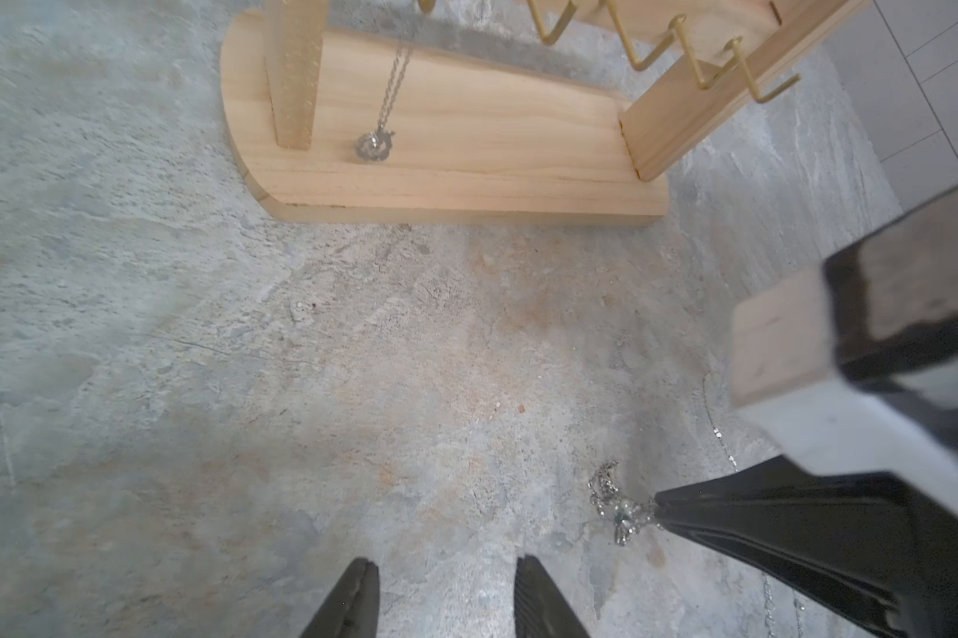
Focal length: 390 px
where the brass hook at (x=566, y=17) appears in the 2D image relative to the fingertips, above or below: above
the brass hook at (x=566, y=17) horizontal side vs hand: right
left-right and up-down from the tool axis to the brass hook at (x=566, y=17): right 0.042 metres and up 0.123 metres
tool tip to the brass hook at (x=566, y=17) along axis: 0.109 metres
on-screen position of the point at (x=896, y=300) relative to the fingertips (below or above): above
